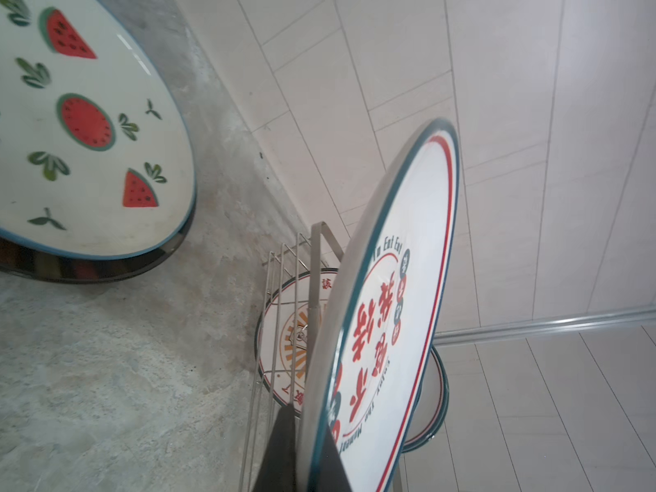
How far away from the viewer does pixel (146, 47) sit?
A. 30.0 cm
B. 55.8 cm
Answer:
A.
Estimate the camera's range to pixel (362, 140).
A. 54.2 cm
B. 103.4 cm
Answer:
A.
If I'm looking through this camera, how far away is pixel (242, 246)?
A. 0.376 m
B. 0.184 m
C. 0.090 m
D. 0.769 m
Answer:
A.
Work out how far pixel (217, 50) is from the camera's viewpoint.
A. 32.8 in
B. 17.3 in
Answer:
B.
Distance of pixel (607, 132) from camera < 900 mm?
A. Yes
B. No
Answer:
A.
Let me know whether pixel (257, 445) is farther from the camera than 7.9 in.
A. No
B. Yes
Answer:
B.
